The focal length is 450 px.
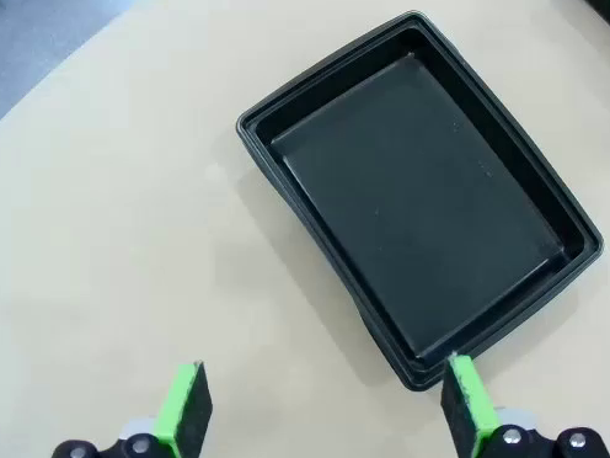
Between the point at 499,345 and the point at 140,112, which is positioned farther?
the point at 140,112

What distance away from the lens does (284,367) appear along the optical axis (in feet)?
0.848

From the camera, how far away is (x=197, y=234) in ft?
0.929

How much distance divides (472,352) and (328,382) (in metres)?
0.087

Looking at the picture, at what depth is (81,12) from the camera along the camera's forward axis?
4.829 ft

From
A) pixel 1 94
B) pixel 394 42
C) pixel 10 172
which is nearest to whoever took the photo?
pixel 394 42

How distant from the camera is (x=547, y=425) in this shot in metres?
0.225

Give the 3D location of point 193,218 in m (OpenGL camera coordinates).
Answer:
(-0.073, 0.007, -0.286)

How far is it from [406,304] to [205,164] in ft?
0.520

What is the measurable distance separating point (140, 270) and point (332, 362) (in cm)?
14.1

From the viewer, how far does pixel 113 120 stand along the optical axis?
313 millimetres

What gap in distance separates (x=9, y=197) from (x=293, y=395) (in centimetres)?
28.4

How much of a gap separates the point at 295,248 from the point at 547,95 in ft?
0.657

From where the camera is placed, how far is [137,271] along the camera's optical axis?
286 mm

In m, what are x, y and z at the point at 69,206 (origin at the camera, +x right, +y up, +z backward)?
(-0.180, 0.017, -0.305)

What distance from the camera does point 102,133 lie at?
31.2 cm

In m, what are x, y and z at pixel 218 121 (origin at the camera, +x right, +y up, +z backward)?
(-0.060, 0.074, -0.297)

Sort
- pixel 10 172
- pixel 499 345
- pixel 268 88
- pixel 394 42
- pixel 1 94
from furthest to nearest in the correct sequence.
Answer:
pixel 1 94 → pixel 10 172 → pixel 268 88 → pixel 394 42 → pixel 499 345

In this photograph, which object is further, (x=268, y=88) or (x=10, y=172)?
(x=10, y=172)

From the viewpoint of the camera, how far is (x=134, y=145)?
1.000 ft

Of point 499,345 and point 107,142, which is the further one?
point 107,142

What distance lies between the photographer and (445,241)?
25.5 cm

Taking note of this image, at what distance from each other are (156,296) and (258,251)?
0.076 metres
